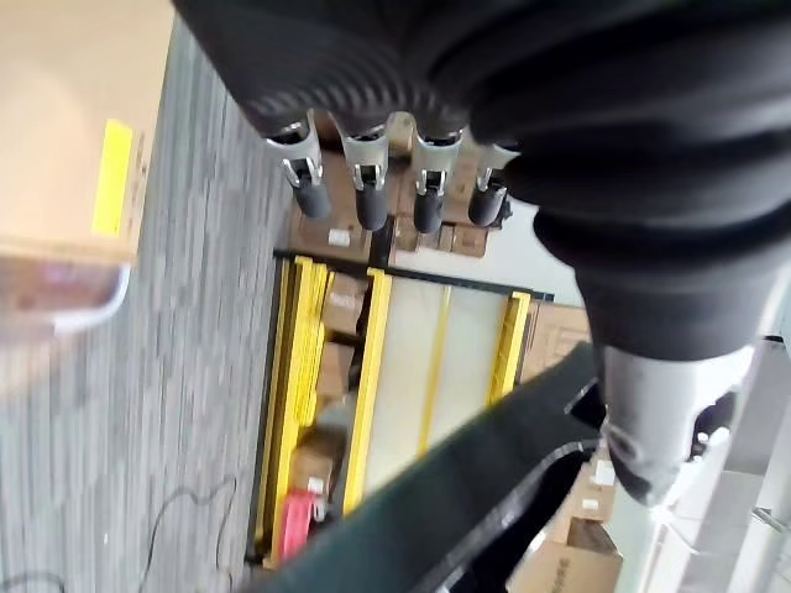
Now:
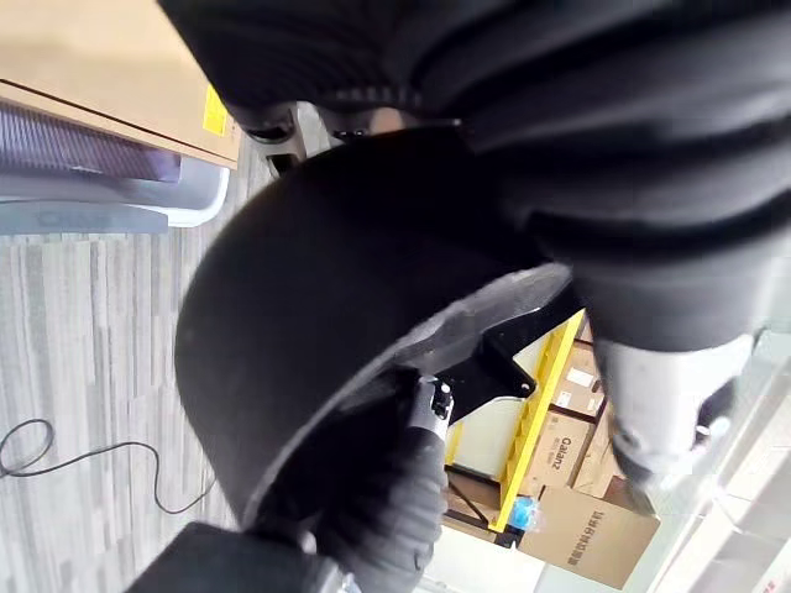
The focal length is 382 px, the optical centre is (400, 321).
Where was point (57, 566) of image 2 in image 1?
out of view
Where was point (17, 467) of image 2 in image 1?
out of view
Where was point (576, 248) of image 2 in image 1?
on the gripper
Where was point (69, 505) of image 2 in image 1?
out of view
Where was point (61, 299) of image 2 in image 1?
out of view
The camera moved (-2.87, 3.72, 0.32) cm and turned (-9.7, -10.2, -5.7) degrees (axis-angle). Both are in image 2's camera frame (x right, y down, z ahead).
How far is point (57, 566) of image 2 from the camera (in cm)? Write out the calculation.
In image 1: out of view, so can't triangulate
Estimated depth ≈ 96.2 cm
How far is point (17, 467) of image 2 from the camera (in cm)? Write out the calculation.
In image 1: out of view, so can't triangulate
Estimated depth ≈ 81.3 cm
